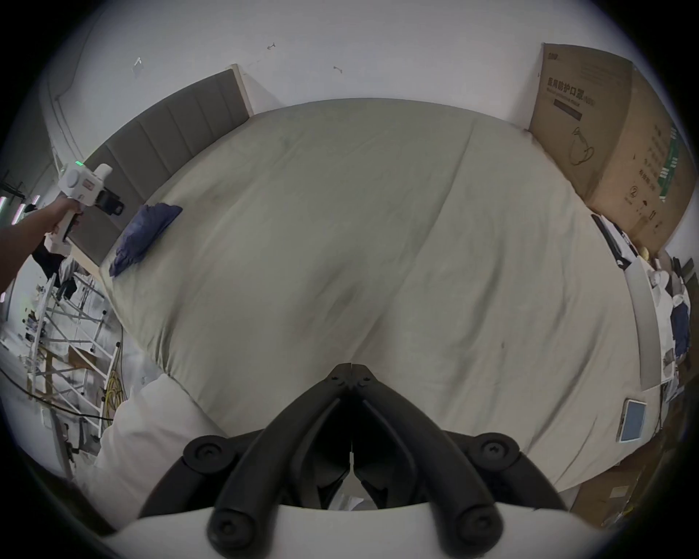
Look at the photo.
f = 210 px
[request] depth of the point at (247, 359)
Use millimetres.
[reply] I'd estimate 196 millimetres.
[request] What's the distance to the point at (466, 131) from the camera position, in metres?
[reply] The depth is 0.449 metres.
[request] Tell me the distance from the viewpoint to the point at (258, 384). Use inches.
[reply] It's 7.1 inches away.
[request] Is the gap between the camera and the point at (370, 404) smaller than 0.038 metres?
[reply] No
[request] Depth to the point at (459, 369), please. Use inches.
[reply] Roughly 6.6 inches.
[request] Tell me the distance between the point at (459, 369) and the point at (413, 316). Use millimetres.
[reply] Approximately 71 millimetres.
